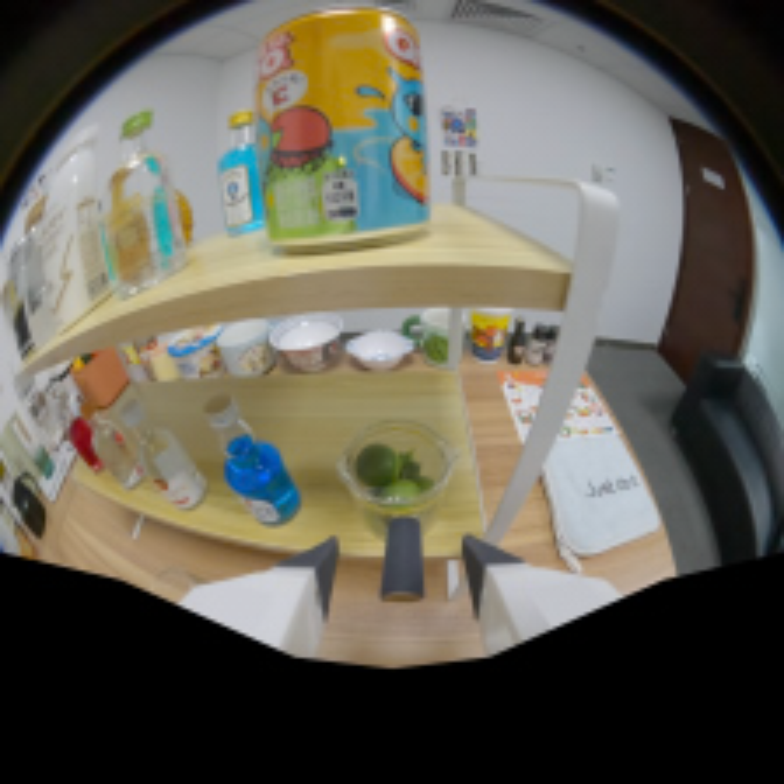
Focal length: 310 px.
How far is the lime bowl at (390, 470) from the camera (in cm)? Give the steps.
Real span ≈ 5.7 cm
Edges: (366, 508), (440, 434)
Span in the image = √((440 − 366)² + (508 − 434)²) = 105 px
Depth = focal length × real span / span in the image = 310 × 5.7 / 105 = 16.8 cm
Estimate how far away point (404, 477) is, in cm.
16.9
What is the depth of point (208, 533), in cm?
18.3
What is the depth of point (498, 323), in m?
0.54
